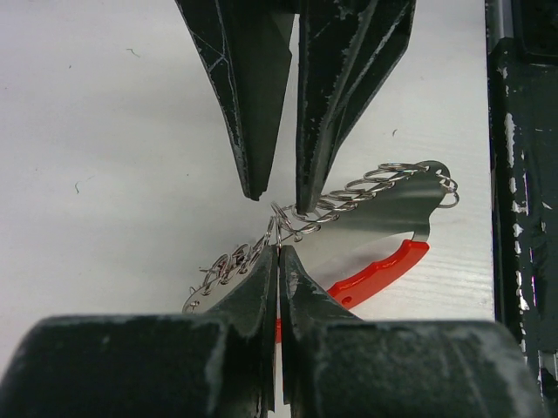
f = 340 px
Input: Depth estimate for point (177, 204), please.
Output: 25.1cm
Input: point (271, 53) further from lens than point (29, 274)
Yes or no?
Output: No
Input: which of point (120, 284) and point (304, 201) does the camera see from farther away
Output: Point (120, 284)
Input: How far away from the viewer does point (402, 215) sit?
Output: 17.9cm
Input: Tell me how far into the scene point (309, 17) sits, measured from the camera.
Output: 8.2cm
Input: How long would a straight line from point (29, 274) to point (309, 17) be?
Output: 26.2cm
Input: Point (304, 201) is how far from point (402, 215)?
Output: 7.7cm
